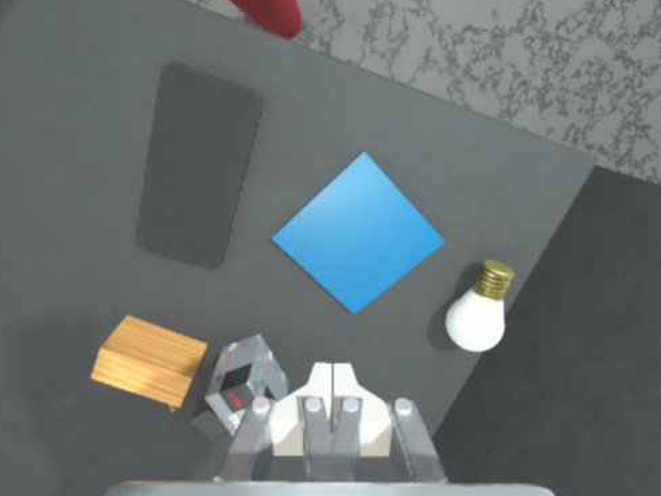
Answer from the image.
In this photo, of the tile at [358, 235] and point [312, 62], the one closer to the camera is point [312, 62].
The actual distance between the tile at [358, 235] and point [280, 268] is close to 7.4 centimetres.
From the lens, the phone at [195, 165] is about 29.3 centimetres away.
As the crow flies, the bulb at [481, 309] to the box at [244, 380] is 19.8 centimetres.
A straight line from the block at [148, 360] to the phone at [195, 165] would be 16.4 centimetres long.
